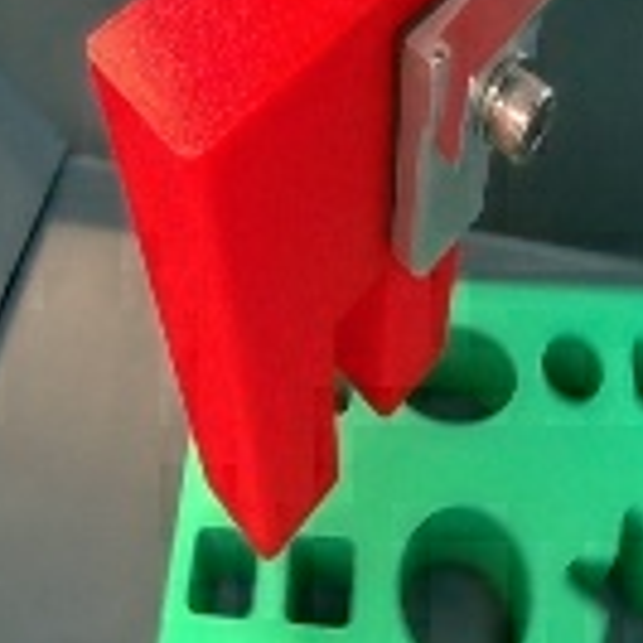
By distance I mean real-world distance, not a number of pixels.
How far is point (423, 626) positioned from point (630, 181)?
7.98 inches

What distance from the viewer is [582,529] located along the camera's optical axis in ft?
0.992

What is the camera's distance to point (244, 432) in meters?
0.149

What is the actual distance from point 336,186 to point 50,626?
0.286m

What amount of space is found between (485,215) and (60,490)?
0.251 metres

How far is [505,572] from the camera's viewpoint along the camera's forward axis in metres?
0.323

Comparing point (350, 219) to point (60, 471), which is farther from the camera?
point (60, 471)

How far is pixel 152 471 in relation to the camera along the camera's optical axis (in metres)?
0.380

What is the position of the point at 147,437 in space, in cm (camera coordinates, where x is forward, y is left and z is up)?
(38.8, 8.9, -4.4)

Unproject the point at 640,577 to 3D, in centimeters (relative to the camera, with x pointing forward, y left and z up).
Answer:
(31.5, -13.5, -8.1)

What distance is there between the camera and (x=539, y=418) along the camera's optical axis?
32.3 cm

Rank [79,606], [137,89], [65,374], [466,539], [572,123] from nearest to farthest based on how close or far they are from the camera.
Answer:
1. [137,89]
2. [466,539]
3. [79,606]
4. [572,123]
5. [65,374]

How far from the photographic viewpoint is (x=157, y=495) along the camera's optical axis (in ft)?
1.229

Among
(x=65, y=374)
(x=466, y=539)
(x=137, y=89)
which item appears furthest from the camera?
(x=65, y=374)

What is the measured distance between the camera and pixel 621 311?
0.342m

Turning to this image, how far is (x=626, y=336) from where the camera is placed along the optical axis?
337mm

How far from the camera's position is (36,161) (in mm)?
454

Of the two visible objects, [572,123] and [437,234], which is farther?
[572,123]

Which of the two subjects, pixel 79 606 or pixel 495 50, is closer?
pixel 495 50

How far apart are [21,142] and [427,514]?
29.8 centimetres

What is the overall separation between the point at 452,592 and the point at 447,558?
0.041 ft

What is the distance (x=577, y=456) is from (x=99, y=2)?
1.000ft

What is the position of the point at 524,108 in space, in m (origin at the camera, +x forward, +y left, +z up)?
(0.115, -0.031, 0.025)
